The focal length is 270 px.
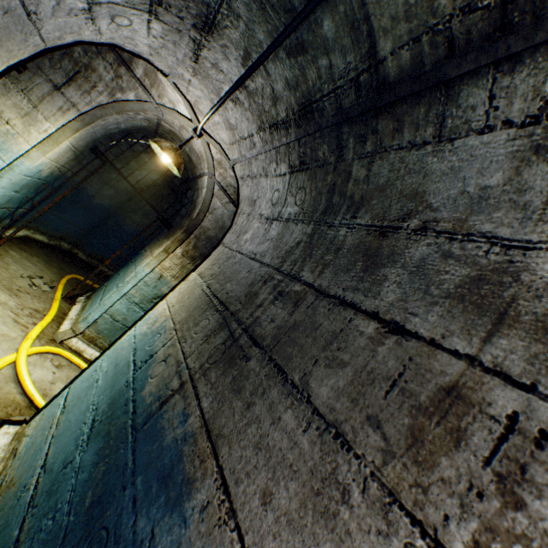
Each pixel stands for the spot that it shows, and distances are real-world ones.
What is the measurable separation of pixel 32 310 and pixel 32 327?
16.2 inches

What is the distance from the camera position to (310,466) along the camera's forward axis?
689 millimetres

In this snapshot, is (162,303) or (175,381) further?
(162,303)

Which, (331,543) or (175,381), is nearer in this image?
(331,543)

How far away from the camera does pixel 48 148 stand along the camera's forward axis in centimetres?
326

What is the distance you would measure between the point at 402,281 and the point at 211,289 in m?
1.30

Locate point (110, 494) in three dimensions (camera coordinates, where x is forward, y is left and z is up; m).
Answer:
(1.03, 0.62, -0.83)

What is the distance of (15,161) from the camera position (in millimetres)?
3115

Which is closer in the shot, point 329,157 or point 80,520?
point 80,520

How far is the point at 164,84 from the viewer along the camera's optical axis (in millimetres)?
2914

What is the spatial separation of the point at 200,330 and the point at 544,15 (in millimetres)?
1680

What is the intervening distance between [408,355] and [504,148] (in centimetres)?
63

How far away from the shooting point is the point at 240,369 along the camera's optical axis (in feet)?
3.65

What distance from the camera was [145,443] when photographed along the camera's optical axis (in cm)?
112

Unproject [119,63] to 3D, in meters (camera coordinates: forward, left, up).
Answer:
(3.03, 1.71, 2.33)

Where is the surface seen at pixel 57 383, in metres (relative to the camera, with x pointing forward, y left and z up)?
(3.04, 2.39, -1.21)

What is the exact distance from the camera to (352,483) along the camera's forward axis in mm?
612

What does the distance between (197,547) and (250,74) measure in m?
1.98

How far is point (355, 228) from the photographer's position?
118 cm

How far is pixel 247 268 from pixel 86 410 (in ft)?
4.32

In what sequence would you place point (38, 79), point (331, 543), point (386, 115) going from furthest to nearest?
point (38, 79) → point (386, 115) → point (331, 543)

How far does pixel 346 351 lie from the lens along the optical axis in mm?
865

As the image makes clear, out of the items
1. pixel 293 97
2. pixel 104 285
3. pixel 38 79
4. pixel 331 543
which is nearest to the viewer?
pixel 331 543
